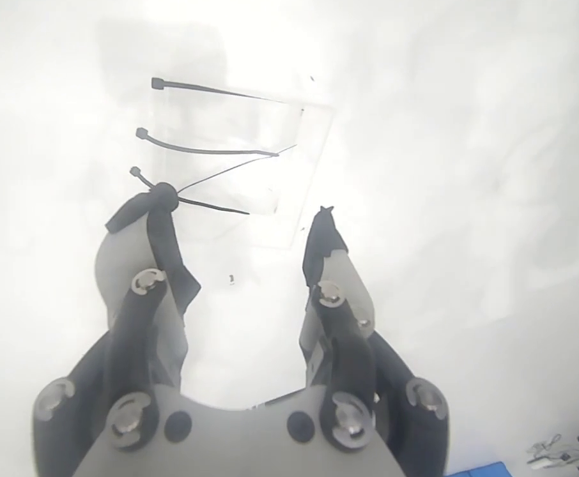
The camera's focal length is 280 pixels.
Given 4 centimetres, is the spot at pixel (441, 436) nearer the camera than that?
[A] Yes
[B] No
B
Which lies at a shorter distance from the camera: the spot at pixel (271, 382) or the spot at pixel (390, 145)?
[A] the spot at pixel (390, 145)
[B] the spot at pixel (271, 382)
A
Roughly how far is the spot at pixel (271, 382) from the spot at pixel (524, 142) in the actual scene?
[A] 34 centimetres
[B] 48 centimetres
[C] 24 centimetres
A
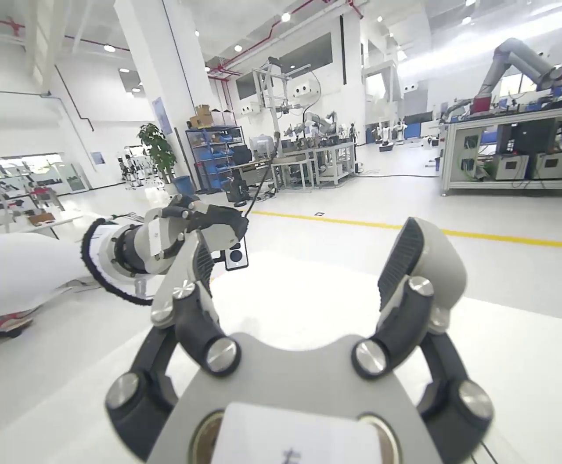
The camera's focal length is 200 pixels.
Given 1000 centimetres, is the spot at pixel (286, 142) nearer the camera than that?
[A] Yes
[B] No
A
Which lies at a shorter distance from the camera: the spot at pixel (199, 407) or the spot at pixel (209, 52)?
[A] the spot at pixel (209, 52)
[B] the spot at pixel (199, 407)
B
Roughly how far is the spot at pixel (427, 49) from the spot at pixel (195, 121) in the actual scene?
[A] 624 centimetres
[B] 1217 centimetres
A
